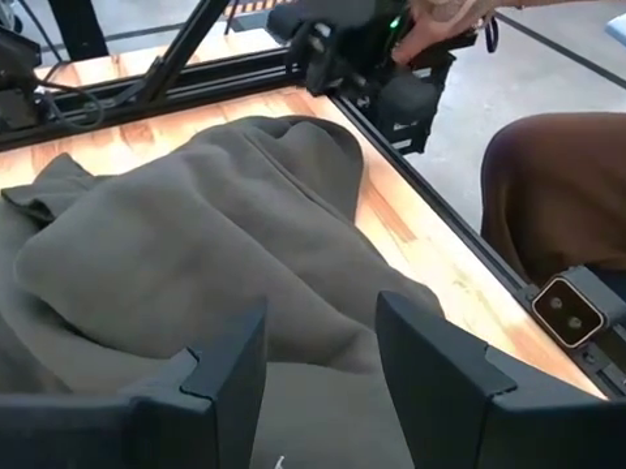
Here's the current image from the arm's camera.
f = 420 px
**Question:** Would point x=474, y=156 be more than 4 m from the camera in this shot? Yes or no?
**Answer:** no

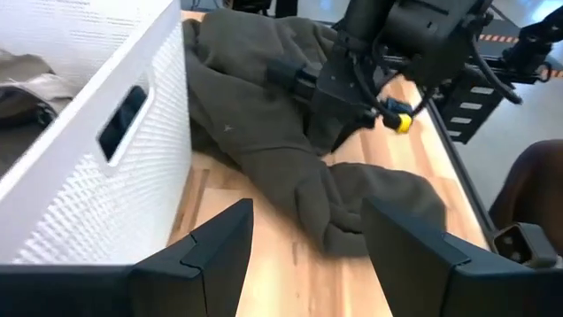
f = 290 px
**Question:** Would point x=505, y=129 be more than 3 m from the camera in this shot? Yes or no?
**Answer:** no

